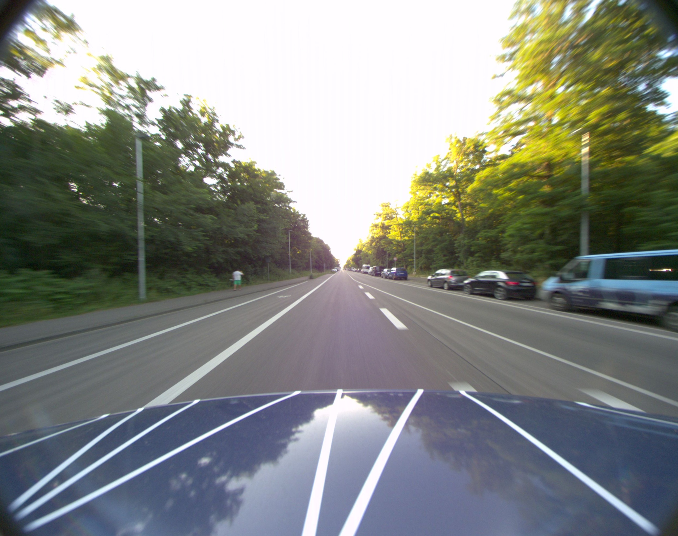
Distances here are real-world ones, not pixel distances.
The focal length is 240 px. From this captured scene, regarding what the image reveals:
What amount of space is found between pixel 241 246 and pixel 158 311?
506 inches

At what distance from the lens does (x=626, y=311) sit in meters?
6.50

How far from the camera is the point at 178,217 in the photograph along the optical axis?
14.1m

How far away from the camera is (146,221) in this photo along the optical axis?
13.2 m

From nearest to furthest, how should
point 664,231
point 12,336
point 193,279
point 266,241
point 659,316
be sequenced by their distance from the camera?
point 659,316 → point 12,336 → point 664,231 → point 193,279 → point 266,241

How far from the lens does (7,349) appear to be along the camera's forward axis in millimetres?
5629

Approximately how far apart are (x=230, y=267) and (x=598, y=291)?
79.5 ft

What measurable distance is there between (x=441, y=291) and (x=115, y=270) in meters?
21.2

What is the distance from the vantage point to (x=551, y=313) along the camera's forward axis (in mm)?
8766

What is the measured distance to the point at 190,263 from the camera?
1721 centimetres

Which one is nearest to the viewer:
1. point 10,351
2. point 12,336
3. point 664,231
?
point 10,351

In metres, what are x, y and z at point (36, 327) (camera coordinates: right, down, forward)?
(-10.01, 1.85, 7.84)

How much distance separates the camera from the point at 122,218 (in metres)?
12.0

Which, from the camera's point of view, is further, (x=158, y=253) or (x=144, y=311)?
(x=158, y=253)

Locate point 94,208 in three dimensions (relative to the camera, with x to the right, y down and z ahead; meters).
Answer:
(-12.07, -3.02, 11.69)

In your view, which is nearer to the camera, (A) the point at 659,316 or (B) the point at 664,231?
(A) the point at 659,316

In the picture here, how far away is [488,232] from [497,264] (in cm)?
506

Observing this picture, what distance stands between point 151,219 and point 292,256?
3701 cm

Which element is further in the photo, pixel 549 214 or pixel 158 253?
pixel 158 253

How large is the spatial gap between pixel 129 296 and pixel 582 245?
2601 cm

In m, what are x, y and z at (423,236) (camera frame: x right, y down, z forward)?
(14.46, -5.84, 41.18)

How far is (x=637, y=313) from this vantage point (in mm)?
6306

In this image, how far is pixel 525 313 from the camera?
877cm
